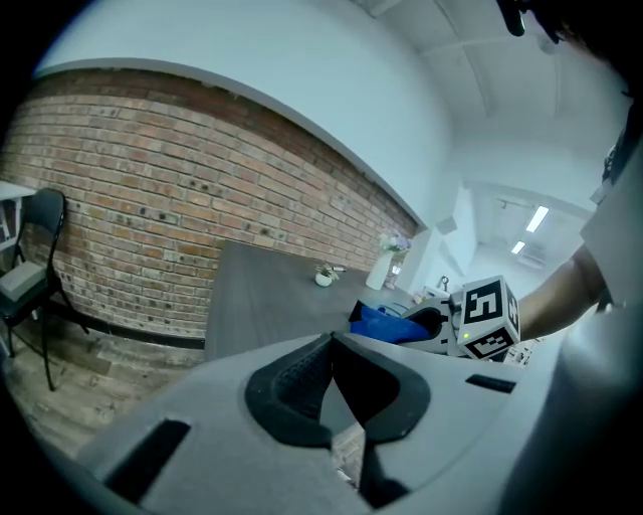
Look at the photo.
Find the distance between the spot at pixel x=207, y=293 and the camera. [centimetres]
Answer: about 69.4 centimeters
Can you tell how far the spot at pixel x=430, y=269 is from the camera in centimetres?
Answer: about 170.7 centimeters
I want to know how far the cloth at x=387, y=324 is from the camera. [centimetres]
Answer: about 22.8 centimeters
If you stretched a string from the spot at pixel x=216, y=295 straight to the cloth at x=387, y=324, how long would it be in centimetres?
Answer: about 34.0 centimeters
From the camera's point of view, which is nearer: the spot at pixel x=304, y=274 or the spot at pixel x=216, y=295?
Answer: the spot at pixel x=216, y=295
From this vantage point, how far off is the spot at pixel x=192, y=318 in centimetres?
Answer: about 67.5 centimeters
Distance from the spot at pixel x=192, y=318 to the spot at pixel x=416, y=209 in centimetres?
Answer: about 187.6 centimeters
